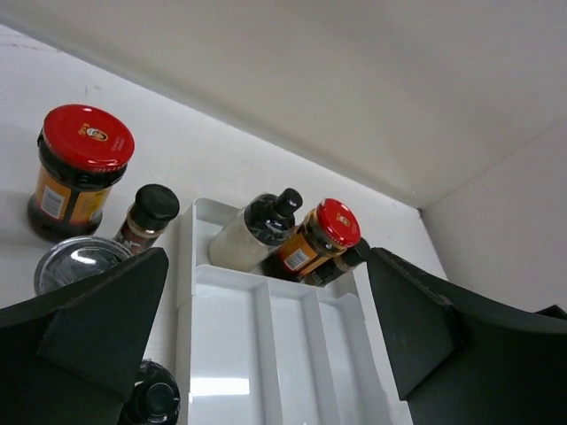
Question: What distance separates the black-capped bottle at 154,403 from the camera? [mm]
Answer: approximately 193mm

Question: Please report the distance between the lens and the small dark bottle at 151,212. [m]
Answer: approximately 0.303m

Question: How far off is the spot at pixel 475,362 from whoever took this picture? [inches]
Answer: approximately 2.7in

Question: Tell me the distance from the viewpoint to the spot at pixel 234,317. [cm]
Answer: approximately 41.2cm

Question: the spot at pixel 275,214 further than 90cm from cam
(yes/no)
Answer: no

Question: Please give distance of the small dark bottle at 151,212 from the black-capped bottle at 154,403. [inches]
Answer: approximately 6.3in

